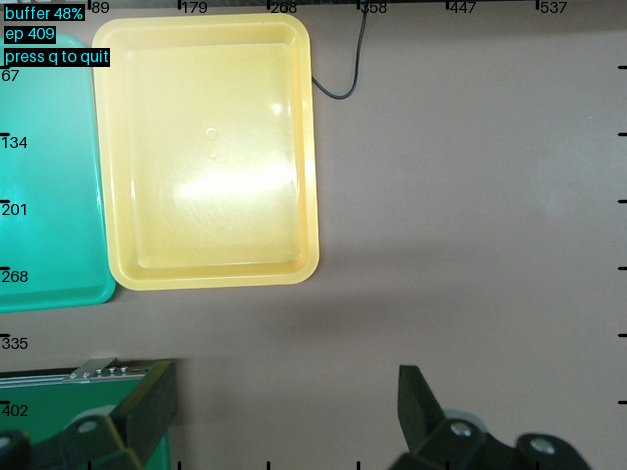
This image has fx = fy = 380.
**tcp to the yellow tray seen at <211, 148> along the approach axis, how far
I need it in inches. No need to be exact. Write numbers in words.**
Fourteen inches

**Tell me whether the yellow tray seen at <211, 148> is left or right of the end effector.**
Left

